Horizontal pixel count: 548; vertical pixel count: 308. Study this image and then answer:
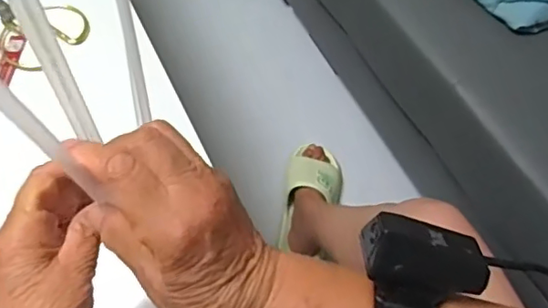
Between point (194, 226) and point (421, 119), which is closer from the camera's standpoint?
point (194, 226)

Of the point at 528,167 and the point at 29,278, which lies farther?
the point at 528,167

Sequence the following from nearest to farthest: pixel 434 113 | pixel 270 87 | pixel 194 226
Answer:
1. pixel 194 226
2. pixel 434 113
3. pixel 270 87

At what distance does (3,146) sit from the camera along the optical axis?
21.54 inches

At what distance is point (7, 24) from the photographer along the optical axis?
61.8cm

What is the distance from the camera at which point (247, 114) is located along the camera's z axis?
3.998ft

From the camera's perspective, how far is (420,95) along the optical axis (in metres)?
0.813

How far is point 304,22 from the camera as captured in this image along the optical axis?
1.171 m

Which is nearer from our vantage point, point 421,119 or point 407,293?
point 407,293

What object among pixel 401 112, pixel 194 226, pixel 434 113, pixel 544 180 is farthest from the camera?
pixel 401 112

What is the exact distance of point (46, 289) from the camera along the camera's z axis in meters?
0.304

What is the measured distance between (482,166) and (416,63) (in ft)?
0.575

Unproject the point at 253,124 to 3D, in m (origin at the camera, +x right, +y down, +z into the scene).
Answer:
(-0.040, -0.067, 1.215)

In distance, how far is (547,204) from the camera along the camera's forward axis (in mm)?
667

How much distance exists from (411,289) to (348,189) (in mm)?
842

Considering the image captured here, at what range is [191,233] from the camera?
0.940 feet

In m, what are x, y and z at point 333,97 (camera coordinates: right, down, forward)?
(0.127, -0.121, 1.154)

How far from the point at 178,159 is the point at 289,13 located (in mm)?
982

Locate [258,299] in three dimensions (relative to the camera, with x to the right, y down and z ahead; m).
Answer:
(-0.007, 0.077, 0.313)

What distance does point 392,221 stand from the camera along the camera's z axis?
0.996ft

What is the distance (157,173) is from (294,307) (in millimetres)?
103

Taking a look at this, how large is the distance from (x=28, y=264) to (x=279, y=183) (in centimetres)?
83.9

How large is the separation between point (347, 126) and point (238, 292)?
0.851m
